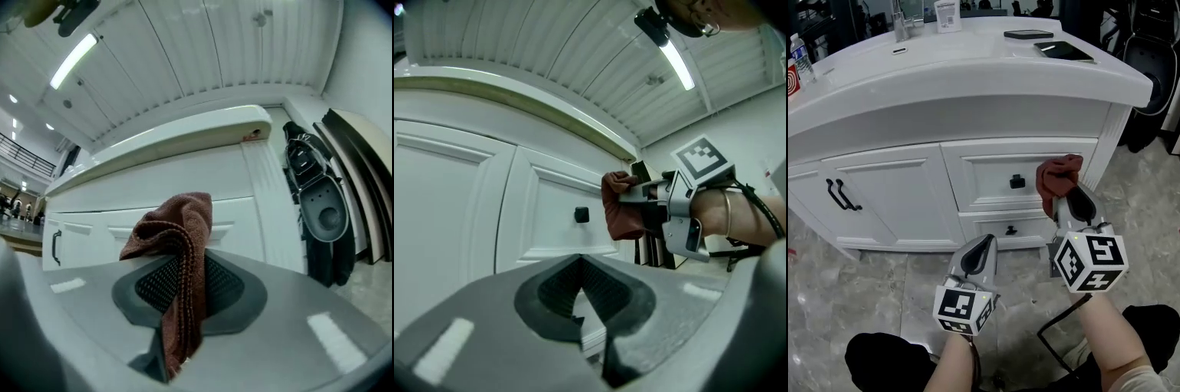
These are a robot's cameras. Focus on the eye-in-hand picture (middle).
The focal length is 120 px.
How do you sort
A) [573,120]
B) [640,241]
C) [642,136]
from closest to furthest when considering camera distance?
[573,120] < [640,241] < [642,136]

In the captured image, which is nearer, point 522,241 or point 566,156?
point 522,241

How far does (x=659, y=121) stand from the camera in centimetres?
212.3

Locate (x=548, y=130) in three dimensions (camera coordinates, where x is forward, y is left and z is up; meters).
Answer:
(0.228, 0.089, 0.150)

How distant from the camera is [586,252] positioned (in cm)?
22.4

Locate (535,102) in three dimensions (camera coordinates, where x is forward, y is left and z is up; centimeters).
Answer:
(18.4, 10.7, 19.6)

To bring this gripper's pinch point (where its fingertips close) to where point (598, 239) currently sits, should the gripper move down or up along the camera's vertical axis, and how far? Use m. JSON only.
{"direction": "down", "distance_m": 0.047}

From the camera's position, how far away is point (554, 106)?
0.20 m

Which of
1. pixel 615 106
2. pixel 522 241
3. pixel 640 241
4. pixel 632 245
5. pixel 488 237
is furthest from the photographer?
pixel 615 106

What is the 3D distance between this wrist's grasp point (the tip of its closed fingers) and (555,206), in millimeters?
120

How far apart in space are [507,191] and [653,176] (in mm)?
2237

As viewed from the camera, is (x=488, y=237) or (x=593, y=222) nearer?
(x=488, y=237)

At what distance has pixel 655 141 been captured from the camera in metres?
2.48

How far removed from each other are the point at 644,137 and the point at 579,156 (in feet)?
10.34

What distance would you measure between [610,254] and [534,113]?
14.68 inches

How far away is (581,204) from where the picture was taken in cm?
24.6

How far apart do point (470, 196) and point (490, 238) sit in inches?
2.74

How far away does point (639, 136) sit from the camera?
105.07 inches

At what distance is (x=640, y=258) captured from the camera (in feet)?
4.98

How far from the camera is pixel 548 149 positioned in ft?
0.72

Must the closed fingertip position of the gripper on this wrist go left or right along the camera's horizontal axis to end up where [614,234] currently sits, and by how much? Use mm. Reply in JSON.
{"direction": "right", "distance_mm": 51}

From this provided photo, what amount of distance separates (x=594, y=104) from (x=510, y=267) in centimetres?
268.1

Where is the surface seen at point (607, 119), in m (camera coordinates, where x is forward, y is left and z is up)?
(2.157, -0.402, 1.588)

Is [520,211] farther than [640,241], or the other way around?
[640,241]

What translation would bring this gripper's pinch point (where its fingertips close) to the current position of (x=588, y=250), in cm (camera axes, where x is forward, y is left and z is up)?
(12.0, -0.1, -6.2)

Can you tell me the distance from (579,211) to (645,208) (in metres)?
0.12

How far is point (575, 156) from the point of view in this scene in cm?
25.9
